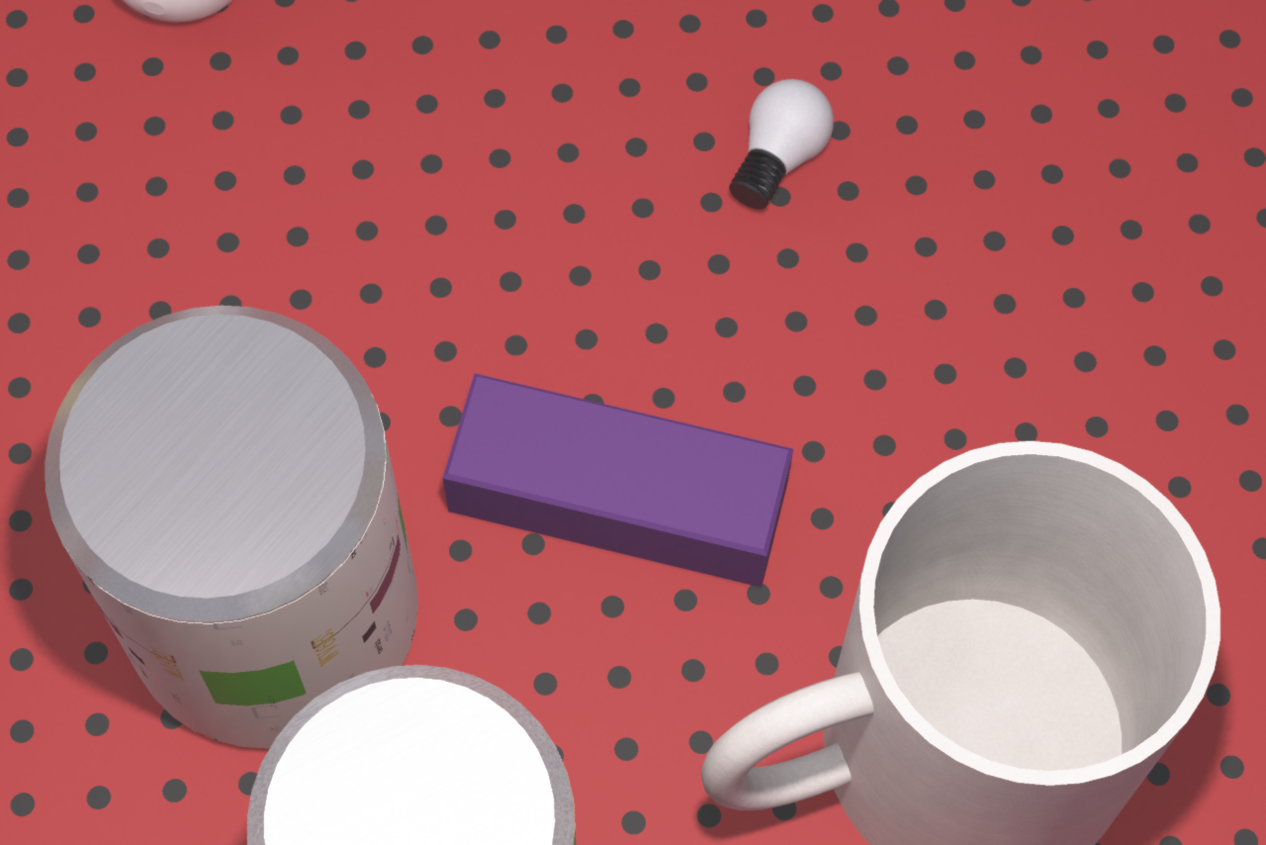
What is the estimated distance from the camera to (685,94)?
28.50 inches

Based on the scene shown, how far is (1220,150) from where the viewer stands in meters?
0.718

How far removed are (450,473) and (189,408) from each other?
0.327 feet

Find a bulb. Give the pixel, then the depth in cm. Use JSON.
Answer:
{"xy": [781, 139], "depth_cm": 69.7}

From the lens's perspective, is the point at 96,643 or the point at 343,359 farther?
the point at 96,643

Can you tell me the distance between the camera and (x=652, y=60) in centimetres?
72.8

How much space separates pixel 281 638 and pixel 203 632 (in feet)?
0.064

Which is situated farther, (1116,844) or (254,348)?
(1116,844)

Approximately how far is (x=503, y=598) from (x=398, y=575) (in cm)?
5.9

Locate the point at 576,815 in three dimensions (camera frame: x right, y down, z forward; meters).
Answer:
(-0.014, 0.097, 0.646)

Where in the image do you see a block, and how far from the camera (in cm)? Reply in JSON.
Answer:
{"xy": [617, 479], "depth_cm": 65.2}

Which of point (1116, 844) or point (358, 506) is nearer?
point (358, 506)

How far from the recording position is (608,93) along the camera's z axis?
2.375ft

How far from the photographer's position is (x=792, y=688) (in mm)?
659

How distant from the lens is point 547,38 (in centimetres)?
73.0

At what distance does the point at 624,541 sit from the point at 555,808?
148 millimetres

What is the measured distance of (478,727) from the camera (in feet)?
1.735

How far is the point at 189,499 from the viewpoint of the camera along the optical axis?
22.05 inches

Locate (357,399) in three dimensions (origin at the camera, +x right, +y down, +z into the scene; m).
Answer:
(-0.060, -0.005, 0.569)
